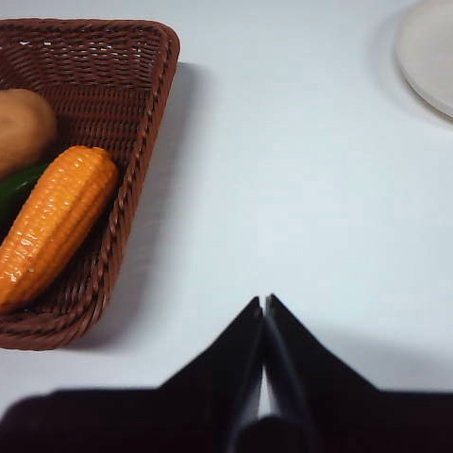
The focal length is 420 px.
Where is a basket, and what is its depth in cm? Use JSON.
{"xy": [144, 142], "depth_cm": 31.1}
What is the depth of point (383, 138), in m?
0.39
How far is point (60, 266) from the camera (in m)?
0.30
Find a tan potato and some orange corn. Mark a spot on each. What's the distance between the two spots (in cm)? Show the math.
Tan potato: pixel (1, 133), depth ~ 31.6 cm
Orange corn: pixel (49, 226), depth ~ 28.4 cm
Gap in the image plane ~ 8.7 cm
Depth gap = 31.6 - 28.4 = 3.2 cm
Total distance = sqrt(gap in the image plane**2 + depth gap**2) = sqrt(8.7**2 + 3.2**2) = 9.3 cm
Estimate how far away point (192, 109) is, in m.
0.41
